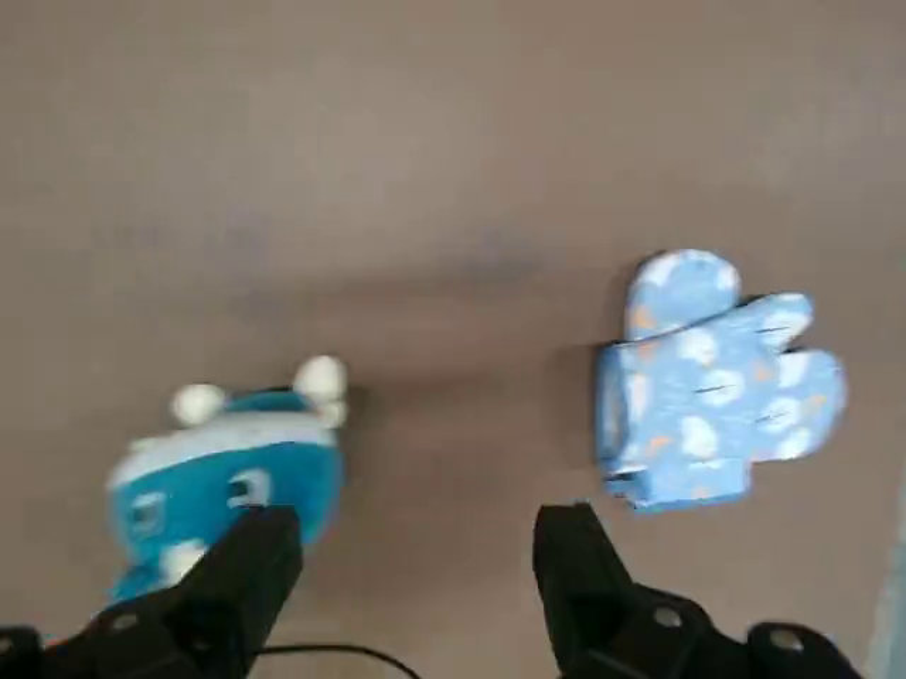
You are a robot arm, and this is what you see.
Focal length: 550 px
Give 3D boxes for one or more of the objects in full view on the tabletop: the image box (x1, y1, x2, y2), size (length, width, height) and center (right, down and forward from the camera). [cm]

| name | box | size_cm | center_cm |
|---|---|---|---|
| blue plush toy | [108, 356, 345, 601] | [13.8, 7.6, 19.4] | [-14.6, 8.1, 38.9] |
| blue plush toy | [597, 250, 845, 511] | [25.9, 24.4, 5.1] | [25.9, 6.0, 52.6] |

